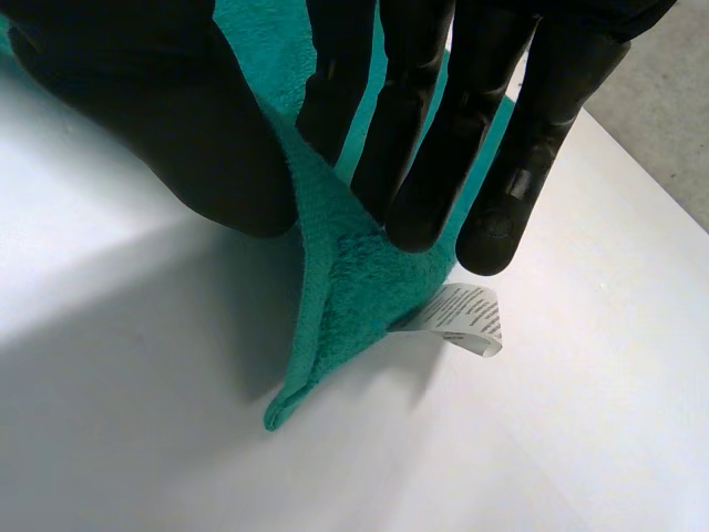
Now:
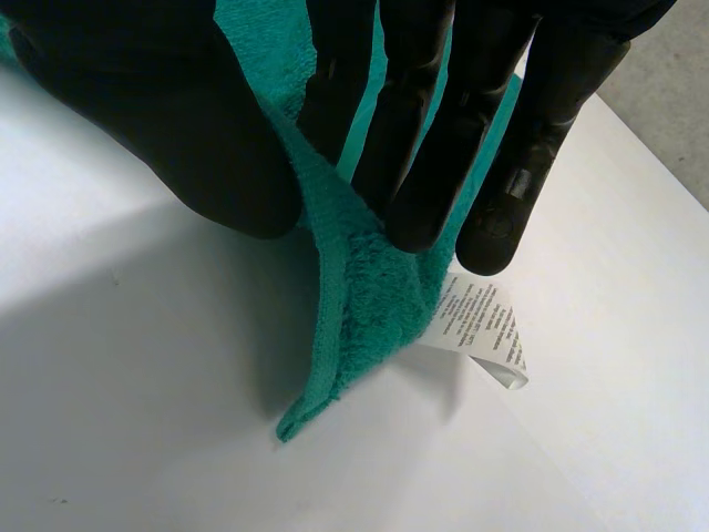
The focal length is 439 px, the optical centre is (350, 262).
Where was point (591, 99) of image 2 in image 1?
[583, 118]
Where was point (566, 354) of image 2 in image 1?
[567, 380]
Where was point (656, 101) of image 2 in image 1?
[646, 119]
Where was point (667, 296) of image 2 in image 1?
[663, 315]
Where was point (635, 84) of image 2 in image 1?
[625, 103]
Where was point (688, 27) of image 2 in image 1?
[674, 49]
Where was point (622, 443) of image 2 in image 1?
[623, 468]
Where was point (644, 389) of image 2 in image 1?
[643, 412]
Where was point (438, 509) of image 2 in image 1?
out of view
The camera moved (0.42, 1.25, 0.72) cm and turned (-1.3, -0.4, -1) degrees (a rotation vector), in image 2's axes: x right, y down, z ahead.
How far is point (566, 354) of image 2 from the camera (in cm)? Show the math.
In image 1: (567, 380)
Lens distortion: small
With the camera's turn undone = (567, 380) rotated by (1.3, 0.4, 1) degrees = (568, 374)
Shift in y = 374 − 354 = 20 px
Pixels from centre = 374 − 262 = 112 px
Depth = (focal length × move down − pixels from centre × move ahead) / shift = (439 × 1.25 − 112 × 0.72) / 20 = (548.75 − 80.64) / 20 = 468.11 / 20 = 23.4 cm
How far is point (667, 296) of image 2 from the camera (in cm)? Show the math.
In image 1: (663, 315)
Lens distortion: small
With the camera's turn undone = (663, 315) rotated by (1.3, 0.4, 1) degrees = (666, 311)
Shift in y = 311 − 296 = 15 px
Pixels from centre = 311 − 262 = 49 px
Depth = (focal length × move down − pixels from centre × move ahead) / shift = (439 × 1.25 − 49 × 0.72) / 15 = (548.75 − 35.28) / 15 = 513.47 / 15 = 34.2 cm
